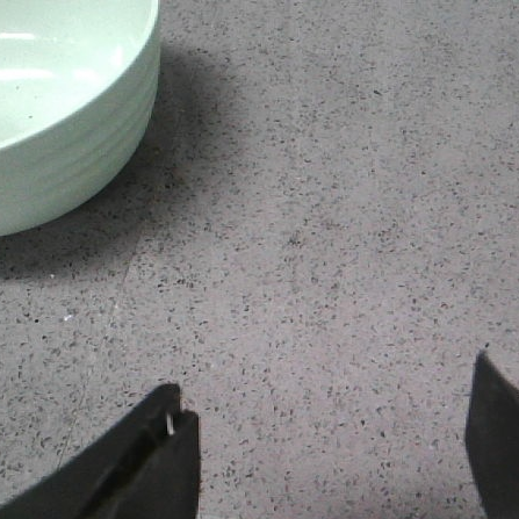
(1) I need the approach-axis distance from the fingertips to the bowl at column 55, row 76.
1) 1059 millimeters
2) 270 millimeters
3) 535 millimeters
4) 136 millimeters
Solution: 2)
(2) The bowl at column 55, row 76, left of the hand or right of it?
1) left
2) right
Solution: 1)
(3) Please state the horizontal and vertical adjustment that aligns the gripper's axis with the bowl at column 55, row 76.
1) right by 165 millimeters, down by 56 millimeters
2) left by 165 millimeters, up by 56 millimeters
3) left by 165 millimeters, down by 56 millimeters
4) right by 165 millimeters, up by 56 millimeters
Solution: 2)
